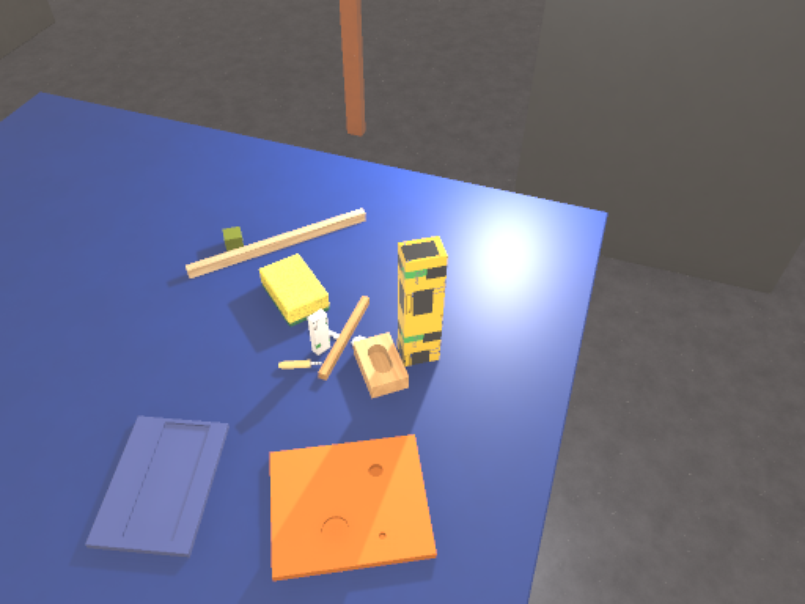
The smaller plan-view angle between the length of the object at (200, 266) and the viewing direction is 62 deg.
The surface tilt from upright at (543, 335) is 90 deg.
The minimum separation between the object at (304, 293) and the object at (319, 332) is 4.5 cm.
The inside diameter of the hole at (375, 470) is 1.5 cm.
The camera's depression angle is 48 deg.
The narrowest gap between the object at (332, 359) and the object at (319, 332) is 0.7 cm.
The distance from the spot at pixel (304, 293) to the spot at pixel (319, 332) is 7.7 cm.
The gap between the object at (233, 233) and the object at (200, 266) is 1.0 cm.
